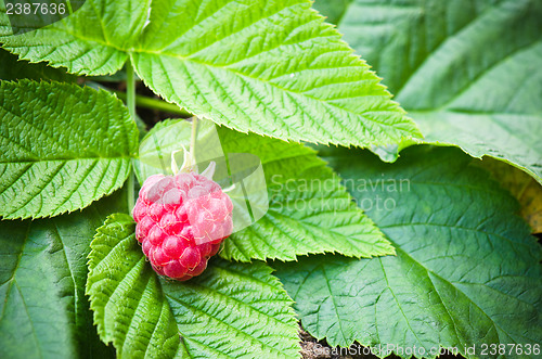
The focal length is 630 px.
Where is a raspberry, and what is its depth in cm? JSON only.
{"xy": [181, 222], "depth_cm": 11.2}
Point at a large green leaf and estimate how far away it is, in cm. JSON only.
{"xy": [287, 190], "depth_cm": 13.0}
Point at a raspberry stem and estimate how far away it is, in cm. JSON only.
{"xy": [132, 115], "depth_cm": 13.2}
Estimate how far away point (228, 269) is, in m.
0.122
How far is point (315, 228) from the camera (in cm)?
12.7
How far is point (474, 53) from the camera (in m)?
0.169
